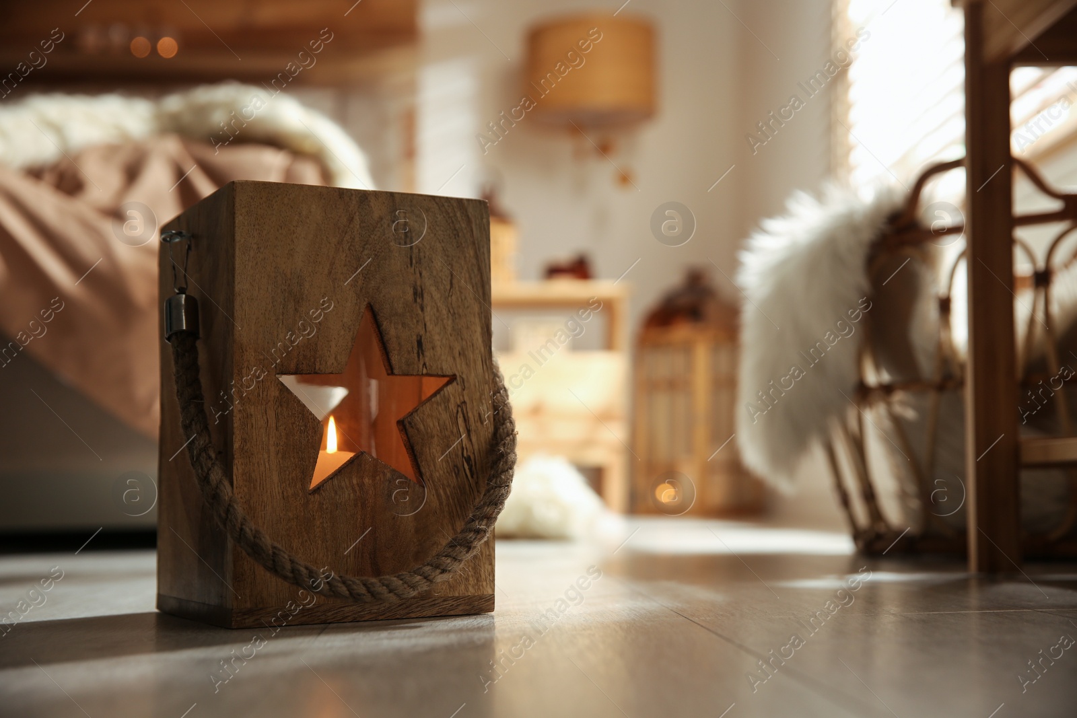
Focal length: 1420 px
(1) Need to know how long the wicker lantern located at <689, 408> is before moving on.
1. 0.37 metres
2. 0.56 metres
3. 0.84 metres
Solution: 2
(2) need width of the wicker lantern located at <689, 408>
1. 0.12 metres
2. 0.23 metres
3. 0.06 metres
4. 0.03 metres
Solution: 2
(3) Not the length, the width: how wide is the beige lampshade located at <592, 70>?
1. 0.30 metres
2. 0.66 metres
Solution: 1
